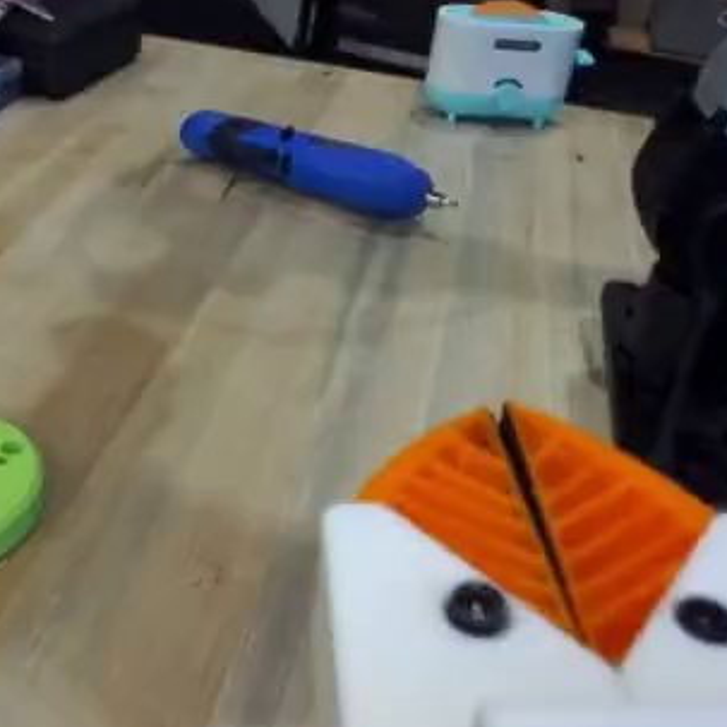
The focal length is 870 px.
How long is the blue screwdriver, measured along its longest visible side?
About 21.6 cm

Grasp planning: width of the blue screwdriver?
About 4.3 cm

please estimate depth for the blue screwdriver
About 63.7 cm

